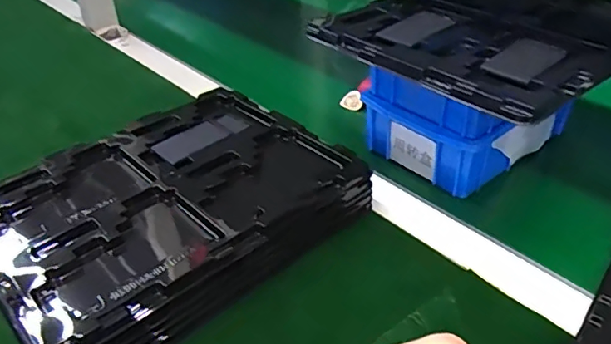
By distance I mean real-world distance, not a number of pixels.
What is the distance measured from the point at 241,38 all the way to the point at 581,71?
114.3cm

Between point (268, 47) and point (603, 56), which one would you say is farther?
point (268, 47)

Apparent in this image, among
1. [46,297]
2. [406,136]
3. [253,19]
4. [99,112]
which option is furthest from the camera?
[253,19]

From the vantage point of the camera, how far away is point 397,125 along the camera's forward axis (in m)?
0.50

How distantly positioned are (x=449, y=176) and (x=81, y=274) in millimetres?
311

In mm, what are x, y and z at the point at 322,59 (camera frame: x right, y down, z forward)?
(37, -248, 1187)

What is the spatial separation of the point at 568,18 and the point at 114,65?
53.3 centimetres

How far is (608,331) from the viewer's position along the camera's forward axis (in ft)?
1.12

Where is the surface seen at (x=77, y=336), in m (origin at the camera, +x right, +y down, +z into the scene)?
(-0.133, 0.096, 0.311)

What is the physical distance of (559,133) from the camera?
0.56 metres

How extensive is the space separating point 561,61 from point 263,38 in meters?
1.10

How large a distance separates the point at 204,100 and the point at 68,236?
8.52 inches

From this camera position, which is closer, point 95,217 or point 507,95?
point 507,95

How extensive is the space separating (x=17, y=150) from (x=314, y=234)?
537 mm

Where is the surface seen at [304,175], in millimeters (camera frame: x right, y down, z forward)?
(-1, 4, 498)

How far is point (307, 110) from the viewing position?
1.31 m

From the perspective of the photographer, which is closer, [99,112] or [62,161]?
[62,161]

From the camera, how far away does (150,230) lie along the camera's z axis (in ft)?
1.32

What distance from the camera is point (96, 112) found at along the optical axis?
28.96 inches

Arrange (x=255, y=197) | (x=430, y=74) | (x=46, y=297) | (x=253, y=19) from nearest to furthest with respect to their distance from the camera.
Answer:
(x=46, y=297) < (x=430, y=74) < (x=255, y=197) < (x=253, y=19)

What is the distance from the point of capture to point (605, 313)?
353 mm

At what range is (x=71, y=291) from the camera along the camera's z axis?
0.36m

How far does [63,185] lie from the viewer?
0.45 metres
